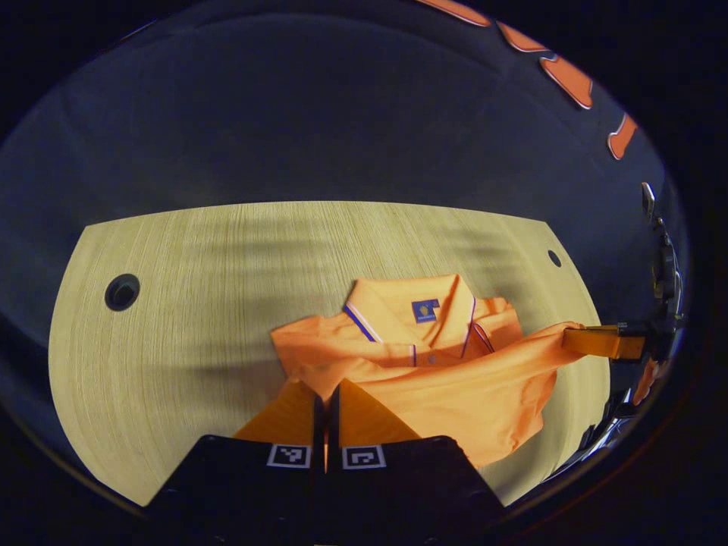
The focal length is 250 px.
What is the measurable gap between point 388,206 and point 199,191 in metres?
0.315

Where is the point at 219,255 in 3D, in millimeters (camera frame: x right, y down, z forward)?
(-186, -26, 274)

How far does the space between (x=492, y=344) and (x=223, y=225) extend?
0.425 meters

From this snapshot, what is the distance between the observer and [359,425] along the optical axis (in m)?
0.088

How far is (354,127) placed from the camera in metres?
0.243

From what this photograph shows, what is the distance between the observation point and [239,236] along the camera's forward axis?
0.989ft

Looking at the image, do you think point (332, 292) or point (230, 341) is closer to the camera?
point (230, 341)

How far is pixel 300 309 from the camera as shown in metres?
0.262

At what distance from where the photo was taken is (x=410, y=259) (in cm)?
35.4

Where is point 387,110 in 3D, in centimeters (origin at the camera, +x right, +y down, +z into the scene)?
(3.7, -21.5, 22.4)

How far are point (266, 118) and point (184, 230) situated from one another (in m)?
0.216

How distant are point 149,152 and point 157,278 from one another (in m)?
0.191

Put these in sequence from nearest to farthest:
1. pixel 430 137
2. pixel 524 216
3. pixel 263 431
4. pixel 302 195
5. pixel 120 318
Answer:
pixel 263 431
pixel 120 318
pixel 430 137
pixel 302 195
pixel 524 216

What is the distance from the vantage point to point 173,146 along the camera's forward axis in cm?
18.5

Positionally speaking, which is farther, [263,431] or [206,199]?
[206,199]

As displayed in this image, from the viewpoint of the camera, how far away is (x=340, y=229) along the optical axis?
1.166 ft

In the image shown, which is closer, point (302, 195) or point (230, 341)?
point (230, 341)

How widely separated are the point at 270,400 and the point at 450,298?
26.1cm

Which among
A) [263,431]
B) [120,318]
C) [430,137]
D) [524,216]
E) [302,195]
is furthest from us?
[524,216]

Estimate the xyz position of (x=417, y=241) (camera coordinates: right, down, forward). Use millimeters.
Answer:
(87, -57, 382)

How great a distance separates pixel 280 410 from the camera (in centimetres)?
9.4

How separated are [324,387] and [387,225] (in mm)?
314

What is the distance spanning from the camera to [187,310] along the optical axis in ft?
0.715
